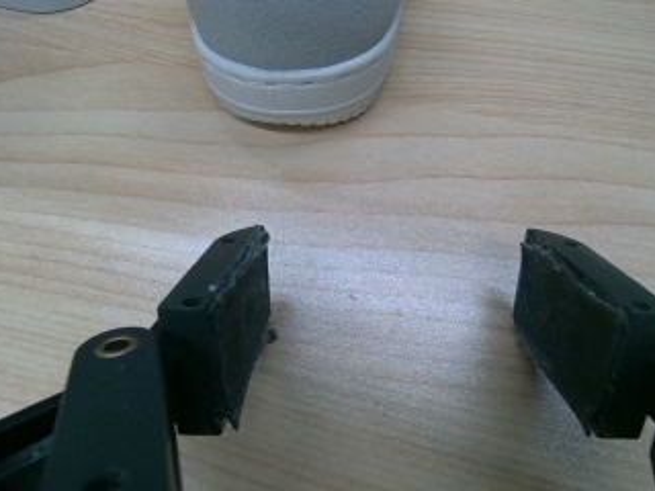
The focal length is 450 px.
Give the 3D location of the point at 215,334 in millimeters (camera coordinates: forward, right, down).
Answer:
(64, -16, 13)

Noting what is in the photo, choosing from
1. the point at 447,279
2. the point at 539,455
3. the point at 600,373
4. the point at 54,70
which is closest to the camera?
the point at 600,373

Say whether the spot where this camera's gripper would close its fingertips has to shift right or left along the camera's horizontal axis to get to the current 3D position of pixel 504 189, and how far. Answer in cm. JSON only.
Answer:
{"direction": "right", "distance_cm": 3.3}

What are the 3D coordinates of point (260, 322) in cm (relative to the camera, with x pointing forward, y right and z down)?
(8.6, -1.2, 1.5)

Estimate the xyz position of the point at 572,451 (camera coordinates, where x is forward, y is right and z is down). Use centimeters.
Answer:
(9.0, 5.2, 4.3)

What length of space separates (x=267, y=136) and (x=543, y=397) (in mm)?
102

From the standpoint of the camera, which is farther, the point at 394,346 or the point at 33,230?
the point at 33,230

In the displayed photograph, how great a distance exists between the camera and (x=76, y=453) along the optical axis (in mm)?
46

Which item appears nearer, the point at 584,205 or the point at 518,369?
the point at 518,369

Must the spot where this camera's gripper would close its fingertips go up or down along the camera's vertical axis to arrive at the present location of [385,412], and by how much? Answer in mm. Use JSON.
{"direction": "down", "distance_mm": 30}

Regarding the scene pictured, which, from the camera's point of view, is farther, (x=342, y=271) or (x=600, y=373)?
(x=342, y=271)

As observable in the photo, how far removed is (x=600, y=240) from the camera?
0.371 feet

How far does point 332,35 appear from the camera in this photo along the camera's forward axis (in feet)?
0.359

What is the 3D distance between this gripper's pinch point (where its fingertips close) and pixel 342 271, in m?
0.013

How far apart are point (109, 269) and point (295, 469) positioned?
68 mm

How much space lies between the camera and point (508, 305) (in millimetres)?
106

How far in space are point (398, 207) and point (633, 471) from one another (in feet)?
0.261

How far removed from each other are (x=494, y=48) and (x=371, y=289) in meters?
0.102

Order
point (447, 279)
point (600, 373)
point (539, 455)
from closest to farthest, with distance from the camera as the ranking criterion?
point (600, 373) < point (539, 455) < point (447, 279)

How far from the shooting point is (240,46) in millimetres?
113

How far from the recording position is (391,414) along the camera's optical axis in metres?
0.096

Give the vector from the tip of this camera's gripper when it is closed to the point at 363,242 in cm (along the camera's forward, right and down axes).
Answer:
(0.5, -0.7, -0.7)

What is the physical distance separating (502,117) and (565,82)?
2.8 cm

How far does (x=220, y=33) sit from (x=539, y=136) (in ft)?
0.312

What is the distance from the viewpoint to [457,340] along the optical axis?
0.103 m

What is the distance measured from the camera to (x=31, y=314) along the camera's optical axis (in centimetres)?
11.2

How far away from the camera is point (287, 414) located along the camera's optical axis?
0.097 m
